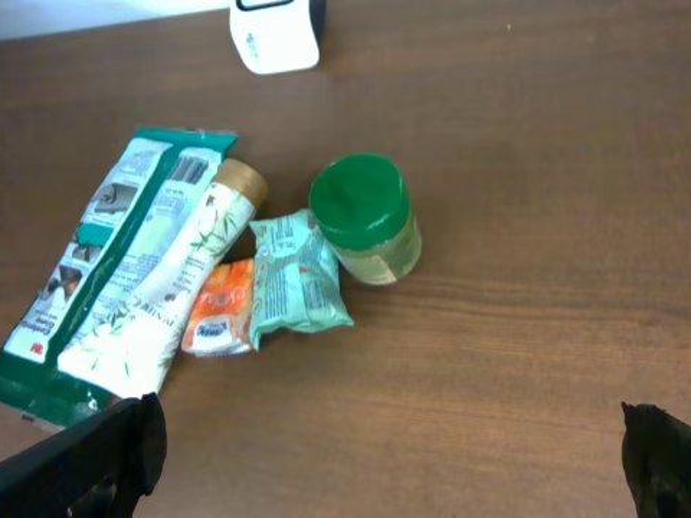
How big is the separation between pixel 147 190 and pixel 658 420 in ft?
1.59

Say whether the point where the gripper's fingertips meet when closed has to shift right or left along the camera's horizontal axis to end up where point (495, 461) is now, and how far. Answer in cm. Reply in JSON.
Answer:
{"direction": "right", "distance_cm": 8.9}

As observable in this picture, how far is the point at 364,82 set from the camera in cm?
49.4

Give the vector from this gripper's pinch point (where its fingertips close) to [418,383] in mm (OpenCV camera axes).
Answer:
(45, 54, 235)

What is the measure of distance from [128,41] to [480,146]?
53.0cm

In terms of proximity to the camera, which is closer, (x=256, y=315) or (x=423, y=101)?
(x=256, y=315)

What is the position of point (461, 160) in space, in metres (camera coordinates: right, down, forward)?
(0.104, -0.088, 0.411)

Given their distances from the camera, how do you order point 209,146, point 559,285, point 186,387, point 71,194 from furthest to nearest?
point 71,194
point 209,146
point 186,387
point 559,285

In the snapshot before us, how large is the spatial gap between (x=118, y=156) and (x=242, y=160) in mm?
164

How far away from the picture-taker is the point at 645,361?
0.956 ft

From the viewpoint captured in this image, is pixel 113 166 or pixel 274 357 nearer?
pixel 274 357

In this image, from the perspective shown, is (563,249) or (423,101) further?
(423,101)

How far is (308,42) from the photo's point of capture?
0.50 meters

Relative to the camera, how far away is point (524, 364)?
1.029ft

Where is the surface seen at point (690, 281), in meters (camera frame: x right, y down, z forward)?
(0.241, 0.016, 0.305)

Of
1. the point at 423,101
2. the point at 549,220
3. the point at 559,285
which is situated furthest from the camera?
the point at 423,101

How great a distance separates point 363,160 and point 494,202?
0.12 m

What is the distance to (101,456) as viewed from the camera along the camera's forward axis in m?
0.08

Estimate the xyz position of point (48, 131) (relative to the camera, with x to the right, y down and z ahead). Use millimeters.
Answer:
(-371, -160, 613)

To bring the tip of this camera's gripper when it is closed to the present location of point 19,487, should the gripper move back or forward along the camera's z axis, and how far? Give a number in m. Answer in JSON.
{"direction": "back", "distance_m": 0.029}

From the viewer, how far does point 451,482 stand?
0.29m

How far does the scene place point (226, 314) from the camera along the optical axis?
0.37 metres

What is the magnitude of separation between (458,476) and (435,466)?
0.62 inches

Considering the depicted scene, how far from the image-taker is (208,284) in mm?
391

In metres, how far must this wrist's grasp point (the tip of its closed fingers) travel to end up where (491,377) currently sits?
0.25

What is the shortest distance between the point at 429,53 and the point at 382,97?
7.4cm

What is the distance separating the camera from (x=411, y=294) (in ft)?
1.19
